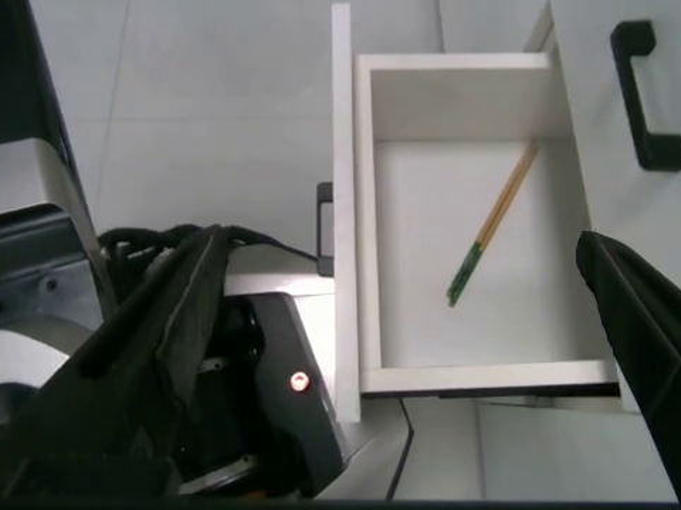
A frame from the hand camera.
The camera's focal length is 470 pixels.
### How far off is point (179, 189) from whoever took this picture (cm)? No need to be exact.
103 cm

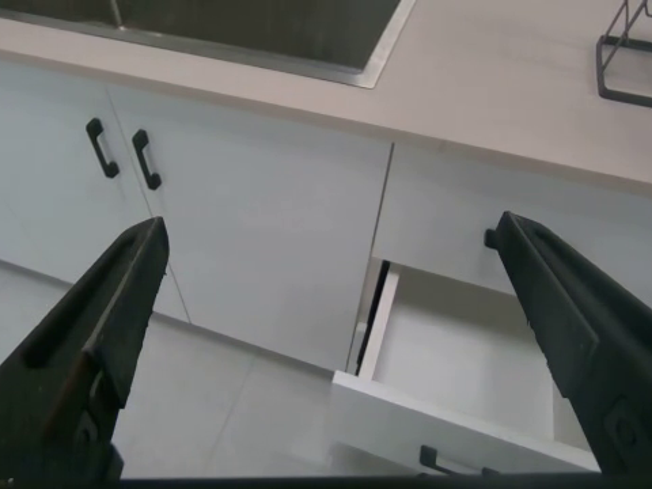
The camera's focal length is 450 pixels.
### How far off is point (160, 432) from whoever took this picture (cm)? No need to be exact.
100 cm

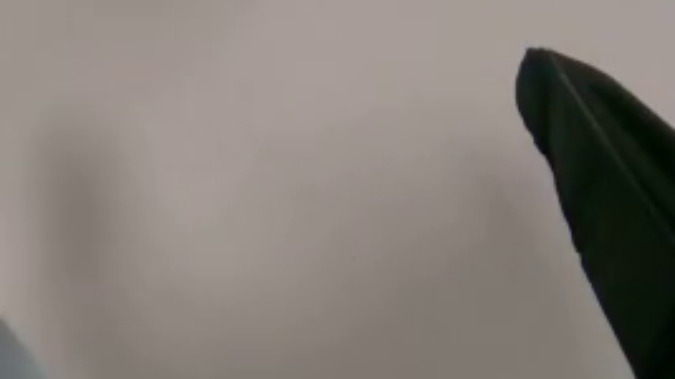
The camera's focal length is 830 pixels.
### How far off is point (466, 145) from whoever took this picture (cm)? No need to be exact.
27 cm

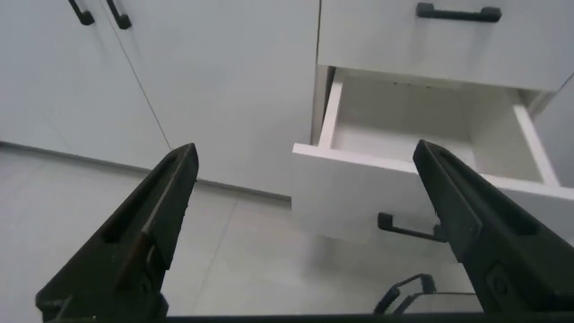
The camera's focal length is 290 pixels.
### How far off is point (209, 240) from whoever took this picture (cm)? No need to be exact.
88 cm

